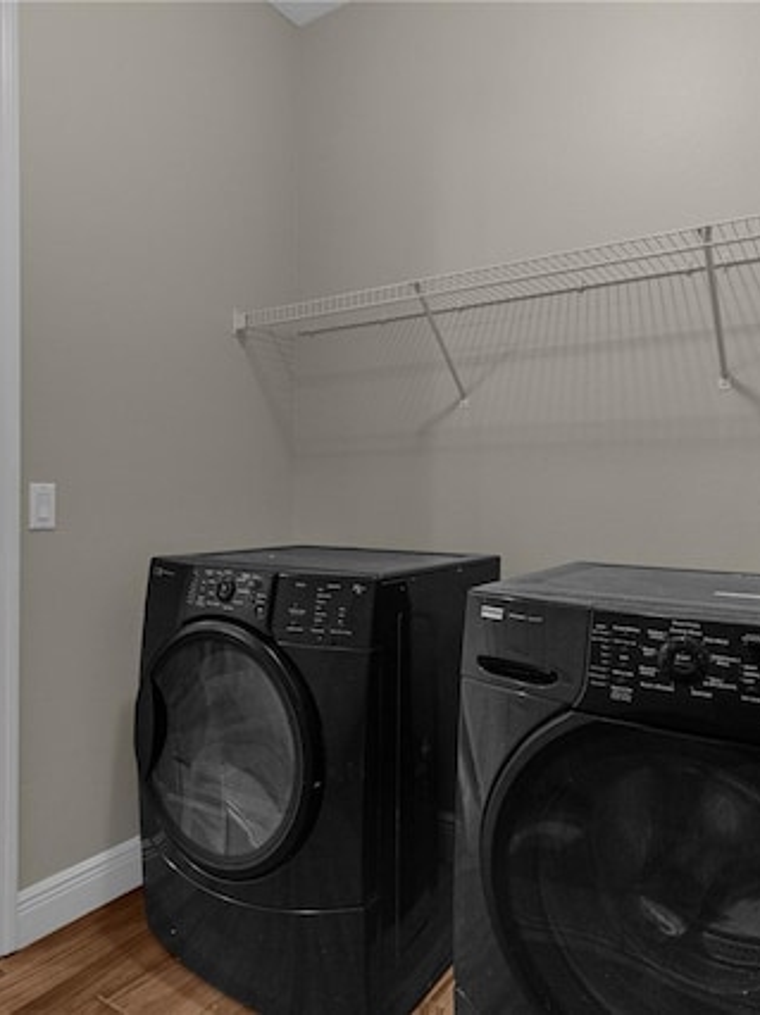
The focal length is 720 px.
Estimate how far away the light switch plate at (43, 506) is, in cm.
172.0
